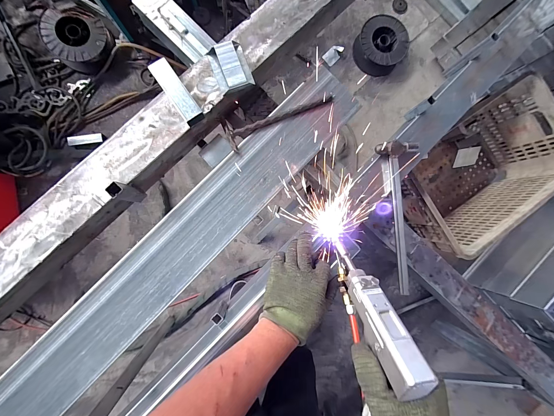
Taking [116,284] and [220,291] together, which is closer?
[116,284]

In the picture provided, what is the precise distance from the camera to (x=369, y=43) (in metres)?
1.207

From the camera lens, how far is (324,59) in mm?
1301

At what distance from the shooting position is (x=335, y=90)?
600mm

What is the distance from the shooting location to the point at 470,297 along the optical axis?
684 mm

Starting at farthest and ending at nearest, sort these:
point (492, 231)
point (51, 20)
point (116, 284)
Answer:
point (51, 20), point (492, 231), point (116, 284)

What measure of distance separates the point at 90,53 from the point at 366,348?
4.897ft

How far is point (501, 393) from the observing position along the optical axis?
1.343 meters

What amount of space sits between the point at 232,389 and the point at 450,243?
69.1 centimetres

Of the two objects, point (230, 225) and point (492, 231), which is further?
point (492, 231)

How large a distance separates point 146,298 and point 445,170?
1111 mm

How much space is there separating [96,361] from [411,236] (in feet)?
2.678

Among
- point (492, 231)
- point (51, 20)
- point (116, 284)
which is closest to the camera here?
point (116, 284)

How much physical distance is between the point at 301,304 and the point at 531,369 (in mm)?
808

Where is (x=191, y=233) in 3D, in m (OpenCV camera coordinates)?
(-0.196, 0.058, 0.560)

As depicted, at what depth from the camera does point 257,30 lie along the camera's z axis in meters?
0.551

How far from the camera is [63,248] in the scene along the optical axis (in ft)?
1.667

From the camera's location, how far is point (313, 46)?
4.174ft

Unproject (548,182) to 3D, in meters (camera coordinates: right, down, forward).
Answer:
(0.848, -0.079, 0.765)

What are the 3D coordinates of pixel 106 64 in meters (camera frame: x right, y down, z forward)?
(-0.796, -0.668, 1.144)

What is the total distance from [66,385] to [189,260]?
1.185ft

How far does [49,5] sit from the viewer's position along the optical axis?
3.546 feet

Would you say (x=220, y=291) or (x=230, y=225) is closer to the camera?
(x=230, y=225)
